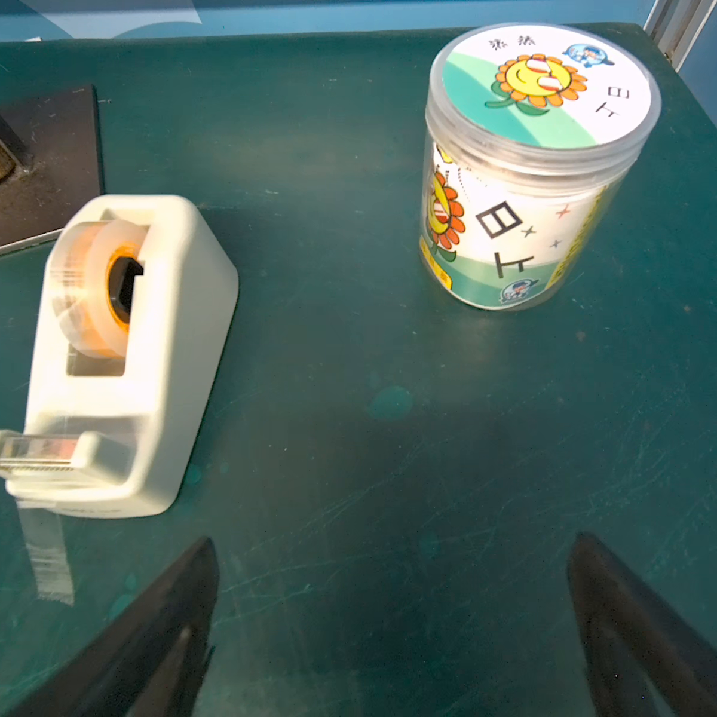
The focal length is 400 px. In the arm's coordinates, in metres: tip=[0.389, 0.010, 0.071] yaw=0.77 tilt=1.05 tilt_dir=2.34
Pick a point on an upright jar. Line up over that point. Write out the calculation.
Upright jar: pixel (531, 172)
Where the gripper would land: (382, 596)
Offset right in the image ≈ 0.055 m
Offset up in the image ≈ 0.124 m
Image right, in the arm's axes = (cos(yaw), sin(yaw)) = (cos(0.77), sin(0.77)) = (0.718, 0.696)
Image up, in the arm's axes = (-sin(yaw), cos(yaw)) = (-0.696, 0.718)
Move = offset right × image right + offset up × image up = 0.055 × (0.718, 0.696) + 0.124 × (-0.696, 0.718) = (-0.047, 0.127) m
Goal = tip + move = (0.389, 0.010) + (-0.047, 0.127) = (0.342, 0.137) m
Distance to move = √((-0.047)² + 0.127²) = 0.135 m
Lined up already (within 0.02 m)? 0.135 ≥ 0.02, so no
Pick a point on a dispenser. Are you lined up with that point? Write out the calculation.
Dispenser: pixel (128, 346)
Where the gripper would land: (382, 596)
Offset right in the image ≈ -0.103 m
Offset up in the image ≈ 0.078 m
Image right, in the arm's axes = (cos(yaw), sin(yaw)) = (cos(0.77), sin(0.77)) = (0.718, 0.696)
Image up, in the arm's axes = (-sin(yaw), cos(yaw)) = (-0.696, 0.718)
Move = offset right × image right + offset up × image up = -0.103 × (0.718, 0.696) + 0.078 × (-0.696, 0.718) = (-0.128, -0.016) m
Goal = tip + move = (0.389, 0.010) + (-0.128, -0.016) = (0.261, -0.006) m
Distance to move = √((-0.128)² + (-0.016)²) = 0.129 m
Lined up (within 0.02 m)? 0.129 ≥ 0.02, so no
